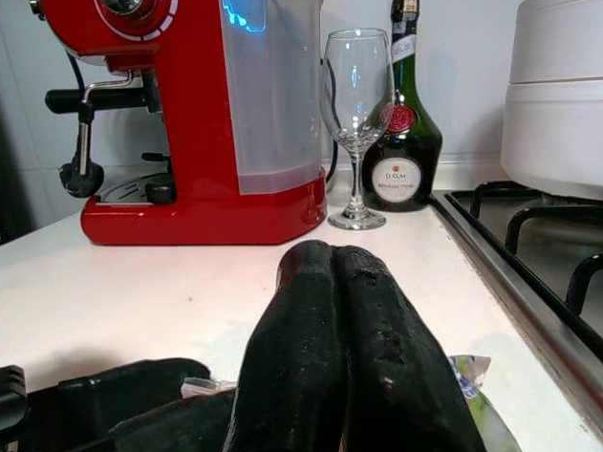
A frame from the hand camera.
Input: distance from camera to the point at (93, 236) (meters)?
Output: Approx. 0.391 meters.
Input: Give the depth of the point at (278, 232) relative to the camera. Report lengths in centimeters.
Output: Approx. 37.0 centimeters.
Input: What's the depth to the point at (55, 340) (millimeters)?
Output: Approx. 229 millimeters.
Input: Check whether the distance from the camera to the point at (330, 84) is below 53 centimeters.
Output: Yep.
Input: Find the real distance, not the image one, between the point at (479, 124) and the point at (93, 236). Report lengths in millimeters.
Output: Approx. 481 millimeters.
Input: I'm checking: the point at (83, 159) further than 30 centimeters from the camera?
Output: Yep.
